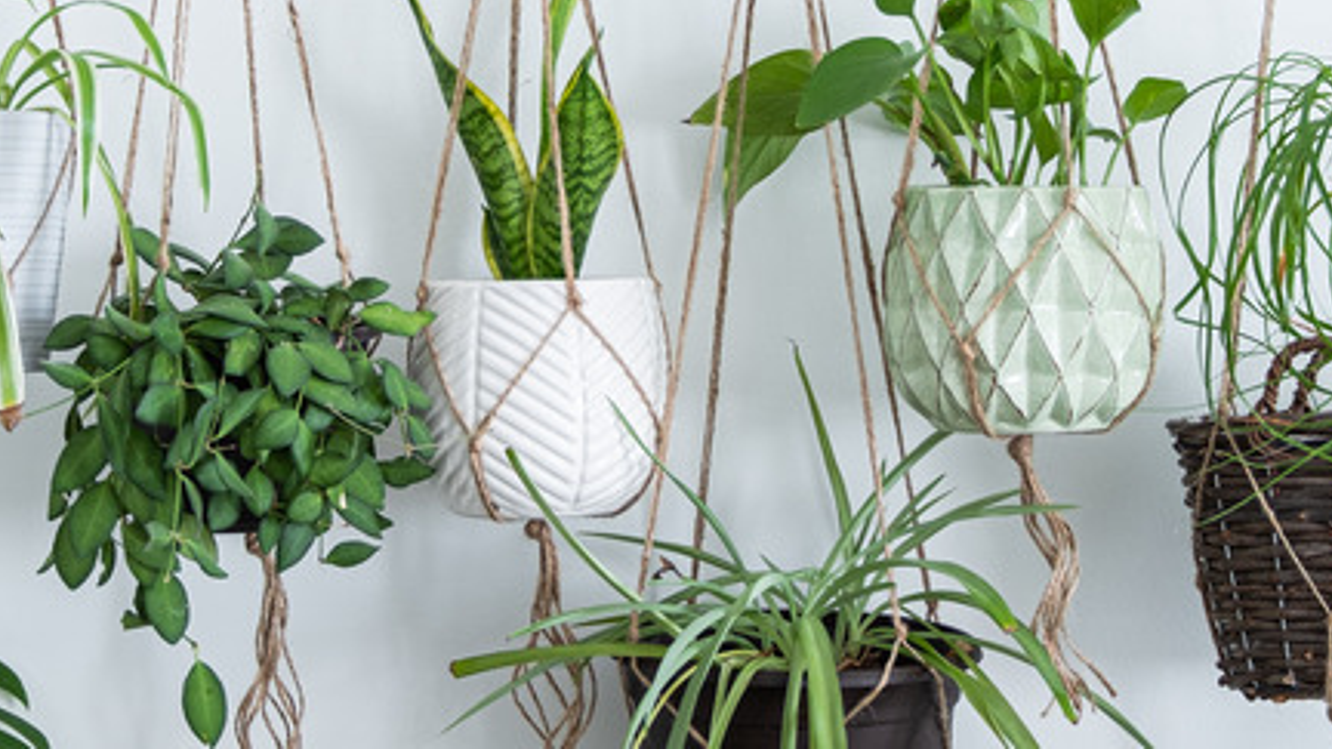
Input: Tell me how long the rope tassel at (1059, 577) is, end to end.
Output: 0.14 metres
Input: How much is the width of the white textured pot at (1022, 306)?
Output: 0.14 metres
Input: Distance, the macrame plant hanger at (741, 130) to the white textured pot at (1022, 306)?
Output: 0.18 metres
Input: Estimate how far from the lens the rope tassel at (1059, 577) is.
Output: 1.38 metres
